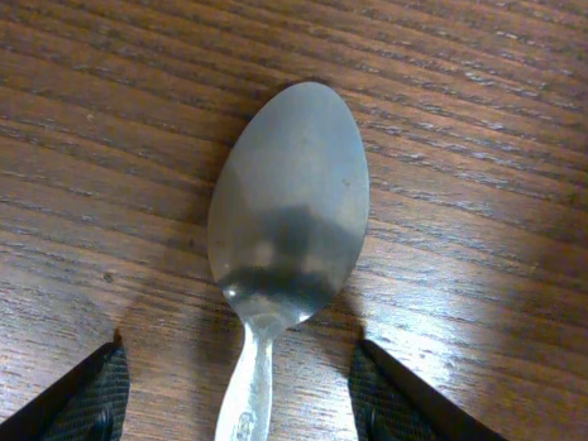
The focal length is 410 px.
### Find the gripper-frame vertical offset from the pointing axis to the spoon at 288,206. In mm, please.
Up 42 millimeters.

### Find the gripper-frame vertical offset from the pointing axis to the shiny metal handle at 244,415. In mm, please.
Down 4 millimeters.

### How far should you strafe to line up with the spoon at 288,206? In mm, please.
Right 9 millimeters.

